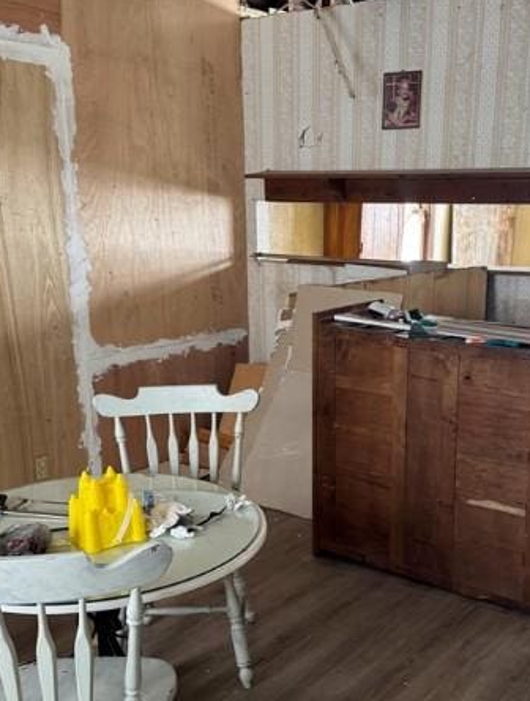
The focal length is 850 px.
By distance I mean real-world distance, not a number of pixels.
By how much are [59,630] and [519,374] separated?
1.87 meters

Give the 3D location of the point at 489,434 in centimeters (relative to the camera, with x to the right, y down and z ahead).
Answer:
(81, 30, 299)

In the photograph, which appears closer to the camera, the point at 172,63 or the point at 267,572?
the point at 267,572

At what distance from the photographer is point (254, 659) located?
2757 millimetres

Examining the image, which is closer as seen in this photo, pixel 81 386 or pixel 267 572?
pixel 267 572

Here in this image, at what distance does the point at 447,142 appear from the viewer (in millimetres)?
4221

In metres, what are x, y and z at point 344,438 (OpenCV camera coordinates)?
(0.32, 0.36, 3.40)

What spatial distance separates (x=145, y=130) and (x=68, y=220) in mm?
674

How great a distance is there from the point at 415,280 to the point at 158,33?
1.84 meters

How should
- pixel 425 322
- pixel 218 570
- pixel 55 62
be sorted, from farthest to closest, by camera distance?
pixel 55 62
pixel 425 322
pixel 218 570

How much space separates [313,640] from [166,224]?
253cm

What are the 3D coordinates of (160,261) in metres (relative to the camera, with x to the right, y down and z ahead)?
(-0.55, -0.46, 4.62)

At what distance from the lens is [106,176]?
4312mm

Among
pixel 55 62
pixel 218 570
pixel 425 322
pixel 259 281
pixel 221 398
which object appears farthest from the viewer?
pixel 259 281

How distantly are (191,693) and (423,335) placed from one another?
152 centimetres

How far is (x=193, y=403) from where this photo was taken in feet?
9.19

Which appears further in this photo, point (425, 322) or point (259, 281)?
point (259, 281)

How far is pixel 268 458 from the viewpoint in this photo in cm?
407

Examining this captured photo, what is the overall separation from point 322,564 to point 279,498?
2.08 ft

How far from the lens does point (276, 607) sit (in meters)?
3.11

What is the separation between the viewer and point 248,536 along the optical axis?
7.06 ft

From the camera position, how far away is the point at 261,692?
257 centimetres

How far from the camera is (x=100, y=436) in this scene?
4351mm
